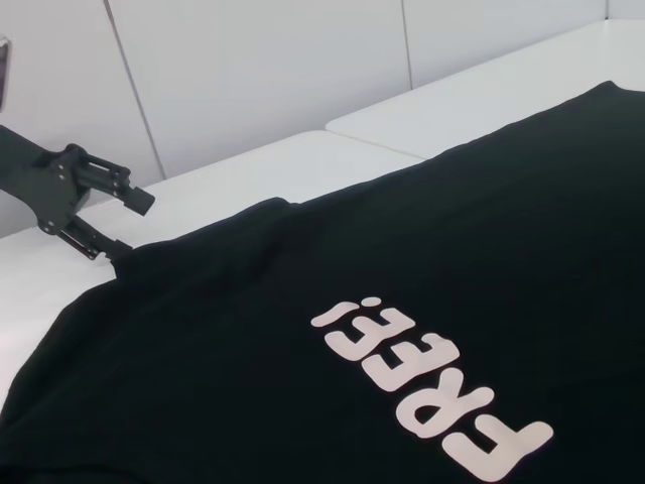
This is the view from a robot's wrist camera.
Operator: Could you work out the distance between the white wall panel at (252, 71) and the letters at (411, 411)? (in centimeters)
Robot: 61 centimetres
Operator: How far away from the viewer does the point at (528, 118) sit? (in centimeters)
Robot: 69 centimetres
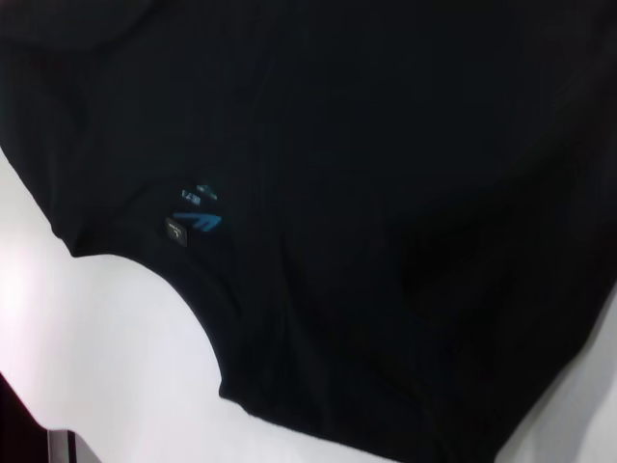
Operator: Could you work out the distance between the point at (181, 295) and the label at (197, 217)? (in centimeters)
Robot: 5 centimetres
Operator: How far away from the viewer does the label at (197, 217) sit? (in centimeters)
Robot: 34 centimetres
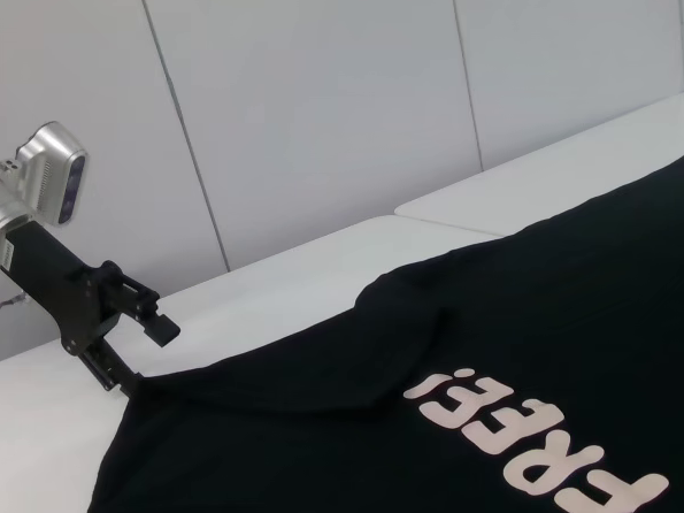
Operator: Could you work out the distance between the point at (240, 380) and the pale panelled wall at (314, 113)? (in centimeters)
Robot: 46 centimetres
Operator: How far away from the viewer does the pale panelled wall at (314, 113) sit? (in centimeters)
Robot: 89 centimetres
